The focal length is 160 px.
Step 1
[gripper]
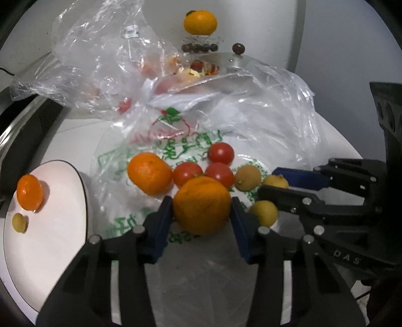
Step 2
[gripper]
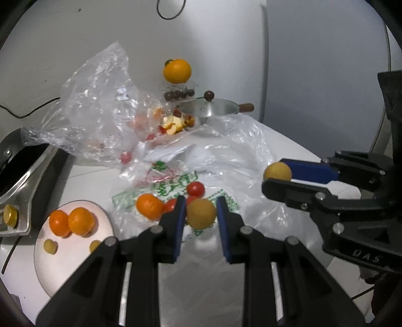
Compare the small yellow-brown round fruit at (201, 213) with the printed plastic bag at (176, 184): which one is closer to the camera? The small yellow-brown round fruit
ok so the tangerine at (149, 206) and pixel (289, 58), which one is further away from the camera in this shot Pixel (289, 58)
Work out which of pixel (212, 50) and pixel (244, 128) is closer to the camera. Pixel (244, 128)
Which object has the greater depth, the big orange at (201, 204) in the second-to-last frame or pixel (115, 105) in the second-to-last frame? Pixel (115, 105) in the second-to-last frame
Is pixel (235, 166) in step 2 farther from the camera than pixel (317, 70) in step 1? No
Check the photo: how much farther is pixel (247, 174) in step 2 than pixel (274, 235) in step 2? About 7.9 centimeters
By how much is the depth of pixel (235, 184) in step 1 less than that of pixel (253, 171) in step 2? 10.4 centimeters
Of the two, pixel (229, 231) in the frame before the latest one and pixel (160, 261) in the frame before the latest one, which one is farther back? Pixel (229, 231) in the frame before the latest one
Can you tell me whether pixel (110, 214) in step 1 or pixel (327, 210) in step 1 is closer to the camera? Pixel (327, 210) in step 1
